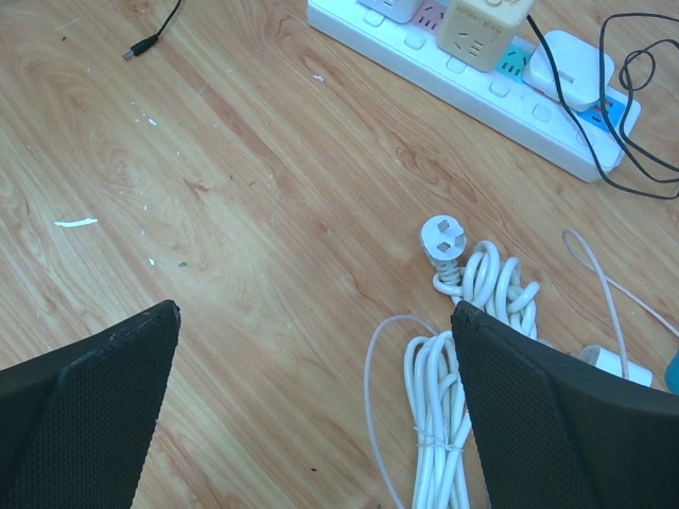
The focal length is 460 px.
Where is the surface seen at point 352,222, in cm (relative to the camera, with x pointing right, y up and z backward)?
(1.1, 2.7, -38.3)

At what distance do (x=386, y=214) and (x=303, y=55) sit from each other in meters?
0.17

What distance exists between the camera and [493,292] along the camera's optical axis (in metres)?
0.34

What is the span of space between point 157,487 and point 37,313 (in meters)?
0.16

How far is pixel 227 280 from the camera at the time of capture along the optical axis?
36.3cm

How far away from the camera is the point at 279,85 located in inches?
16.19

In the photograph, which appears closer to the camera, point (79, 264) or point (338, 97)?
point (79, 264)

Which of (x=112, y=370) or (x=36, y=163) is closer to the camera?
(x=112, y=370)

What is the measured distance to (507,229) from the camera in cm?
39.0

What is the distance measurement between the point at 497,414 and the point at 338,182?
301mm

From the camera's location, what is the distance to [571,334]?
1.217 feet

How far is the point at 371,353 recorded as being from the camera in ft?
1.17

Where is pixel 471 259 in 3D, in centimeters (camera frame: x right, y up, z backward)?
(9.8, -0.4, -34.2)

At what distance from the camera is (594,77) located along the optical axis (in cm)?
37.7

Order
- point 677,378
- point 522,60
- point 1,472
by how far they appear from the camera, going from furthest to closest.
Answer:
point 522,60
point 677,378
point 1,472

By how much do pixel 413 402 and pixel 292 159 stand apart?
0.22 m

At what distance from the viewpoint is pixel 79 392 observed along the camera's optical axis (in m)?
0.09

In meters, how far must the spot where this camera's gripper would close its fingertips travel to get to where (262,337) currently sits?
0.22

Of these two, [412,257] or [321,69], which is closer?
[412,257]

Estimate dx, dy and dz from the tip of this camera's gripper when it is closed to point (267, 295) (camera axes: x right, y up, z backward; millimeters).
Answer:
(-49, -14, -213)

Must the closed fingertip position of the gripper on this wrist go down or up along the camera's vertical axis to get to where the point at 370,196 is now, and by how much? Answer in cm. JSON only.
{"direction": "up", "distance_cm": 6.8}

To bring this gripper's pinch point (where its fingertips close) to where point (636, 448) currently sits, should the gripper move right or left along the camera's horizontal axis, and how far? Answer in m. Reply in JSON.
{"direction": "right", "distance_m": 0.047}

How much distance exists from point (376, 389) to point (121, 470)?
25.9 centimetres

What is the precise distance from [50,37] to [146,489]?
1.303 feet

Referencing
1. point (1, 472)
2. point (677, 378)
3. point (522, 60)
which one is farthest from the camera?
point (522, 60)

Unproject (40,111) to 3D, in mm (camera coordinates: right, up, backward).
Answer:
(-260, 124, -389)

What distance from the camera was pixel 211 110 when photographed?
0.40m
